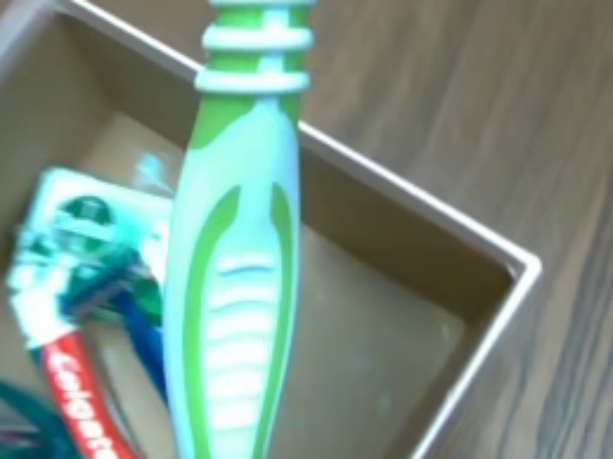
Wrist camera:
**Question:** What's the distance from my viewpoint to the surface at (114, 266)? (Unit: inches)
**Answer:** The surface at (114, 266) sits about 11.8 inches away.

**Question:** Are the camera and the surface at (192, 53) separated by more than 30 inches?
**Answer:** No.

**Question:** If I'm looking through this camera, how far away is the surface at (389, 228)? (Unit: inches)
**Answer:** About 10.5 inches.

